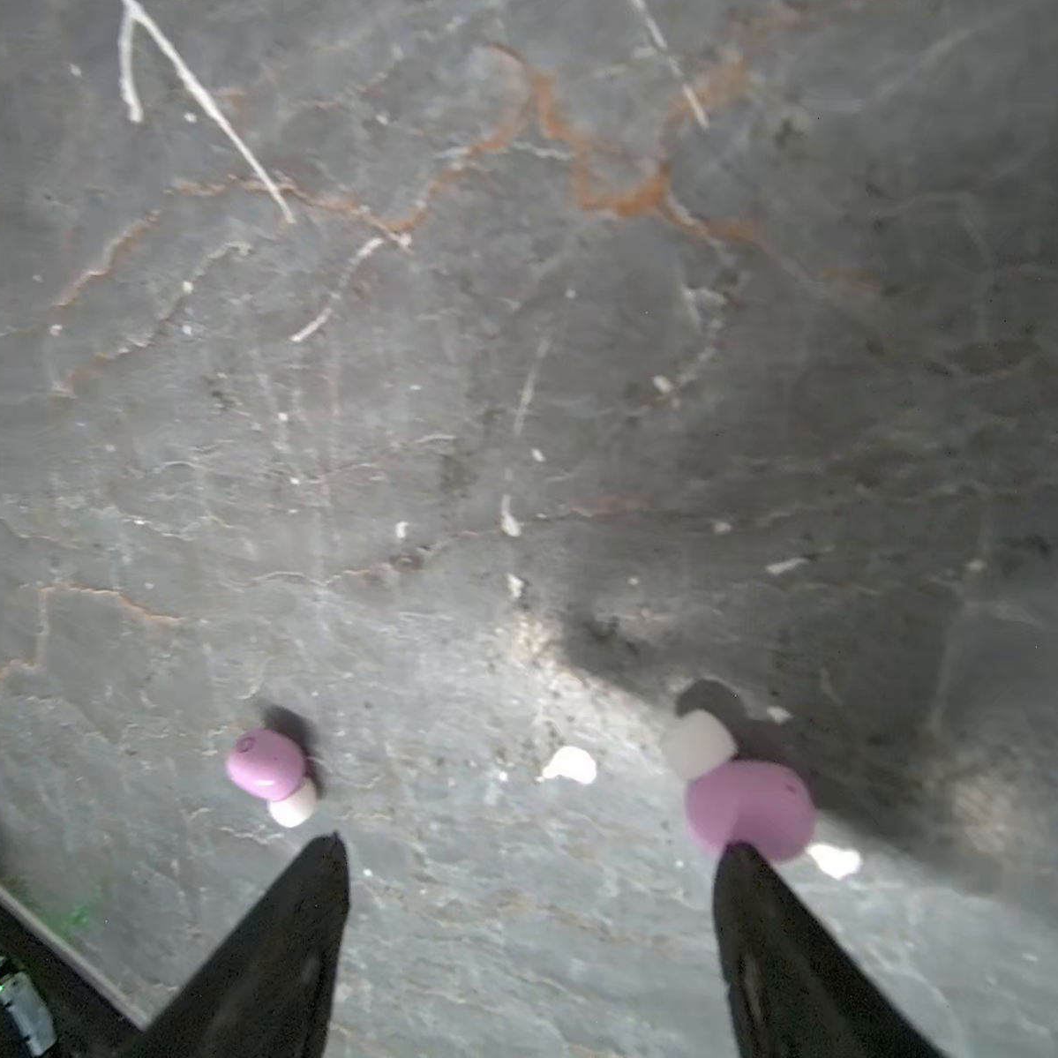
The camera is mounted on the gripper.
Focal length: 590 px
the lilac earbud at (266, 761) est. width ... 2.0 cm.
measured depth of the lilac earbud at (266, 761) ... 15.9 cm.
